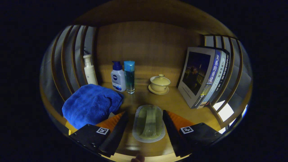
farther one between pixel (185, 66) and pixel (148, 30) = Pixel (185, 66)
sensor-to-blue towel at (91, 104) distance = 12.8 centimeters
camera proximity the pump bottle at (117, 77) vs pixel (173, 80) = The pump bottle at (117, 77)
